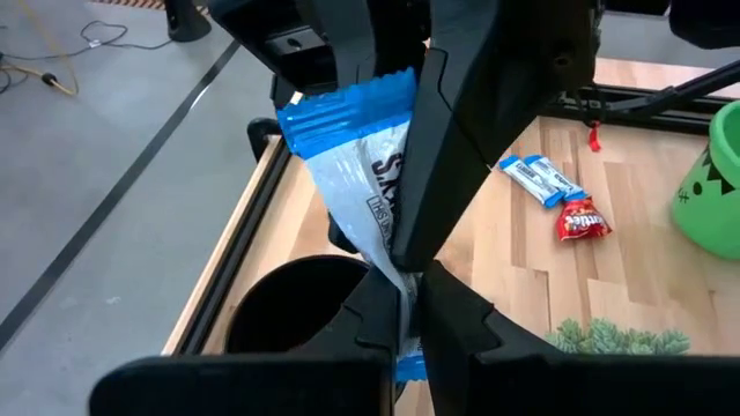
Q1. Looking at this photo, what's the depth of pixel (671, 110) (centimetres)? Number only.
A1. 57

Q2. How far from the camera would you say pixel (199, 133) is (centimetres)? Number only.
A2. 180

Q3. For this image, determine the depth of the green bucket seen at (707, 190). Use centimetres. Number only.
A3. 40

